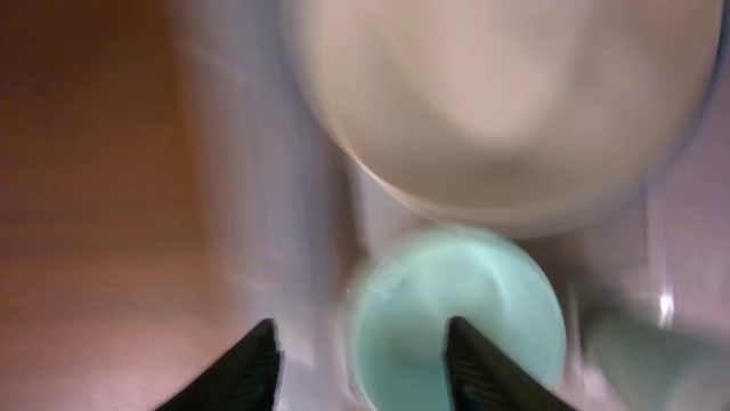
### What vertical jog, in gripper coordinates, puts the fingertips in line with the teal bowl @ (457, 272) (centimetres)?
5.8 centimetres down

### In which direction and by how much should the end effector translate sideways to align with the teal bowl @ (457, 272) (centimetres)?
5.5 centimetres right

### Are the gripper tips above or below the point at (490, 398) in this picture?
above

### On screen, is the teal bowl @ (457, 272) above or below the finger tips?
above

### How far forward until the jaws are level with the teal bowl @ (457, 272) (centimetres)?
about 10.8 centimetres

